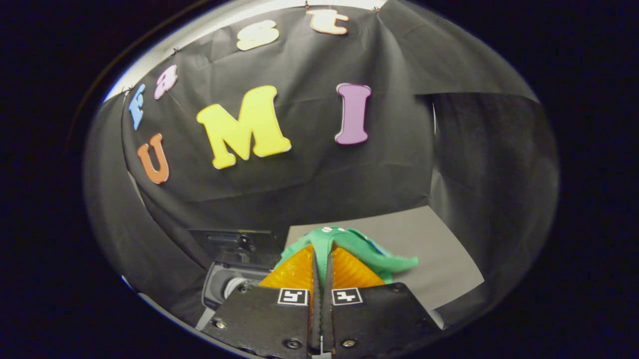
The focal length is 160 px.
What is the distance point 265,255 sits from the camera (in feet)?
1.33

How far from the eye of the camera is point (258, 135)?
54.4 cm

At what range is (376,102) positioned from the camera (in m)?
0.54

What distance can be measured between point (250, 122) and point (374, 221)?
55.0 cm

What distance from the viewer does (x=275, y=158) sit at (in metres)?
0.61

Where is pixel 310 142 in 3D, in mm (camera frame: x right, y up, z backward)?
(-52, 169, -595)

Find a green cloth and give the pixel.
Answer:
(350, 250)

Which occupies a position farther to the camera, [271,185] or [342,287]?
[271,185]

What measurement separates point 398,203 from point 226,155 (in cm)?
80.1

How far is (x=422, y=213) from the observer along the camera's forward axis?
332 millimetres

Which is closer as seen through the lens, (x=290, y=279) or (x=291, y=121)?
(x=290, y=279)

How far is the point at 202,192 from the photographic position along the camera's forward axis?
0.63 meters

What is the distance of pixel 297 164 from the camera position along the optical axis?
63.1 cm

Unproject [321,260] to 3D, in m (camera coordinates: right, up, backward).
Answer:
(-0.002, -0.071, -0.112)

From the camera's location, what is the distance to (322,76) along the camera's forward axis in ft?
1.53

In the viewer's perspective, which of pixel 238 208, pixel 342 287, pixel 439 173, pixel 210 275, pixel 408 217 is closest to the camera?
pixel 342 287

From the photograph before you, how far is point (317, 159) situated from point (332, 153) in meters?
0.07

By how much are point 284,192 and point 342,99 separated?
496 millimetres
